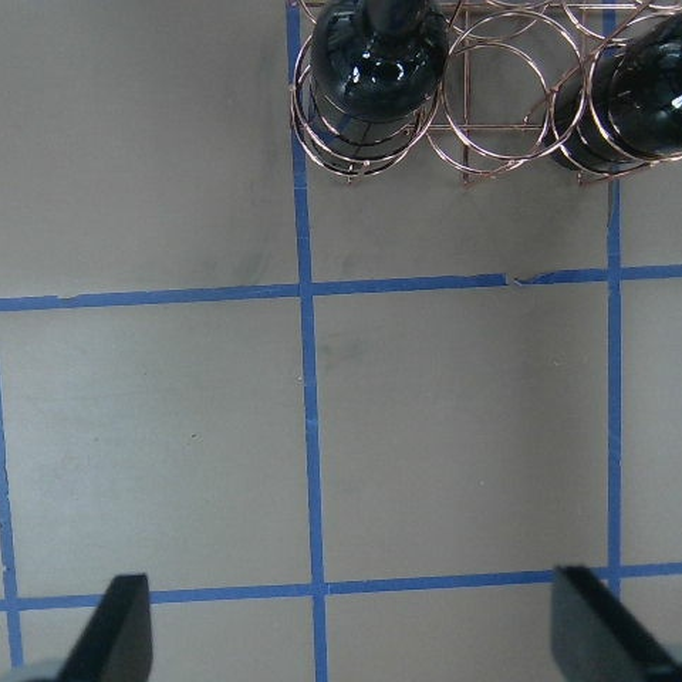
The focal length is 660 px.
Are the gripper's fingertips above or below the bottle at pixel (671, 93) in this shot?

Below.

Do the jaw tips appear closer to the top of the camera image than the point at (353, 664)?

Yep.

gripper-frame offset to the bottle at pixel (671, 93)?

Right 7.1 inches, up 6.7 inches and forward 7.5 inches.

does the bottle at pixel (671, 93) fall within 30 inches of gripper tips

Yep.

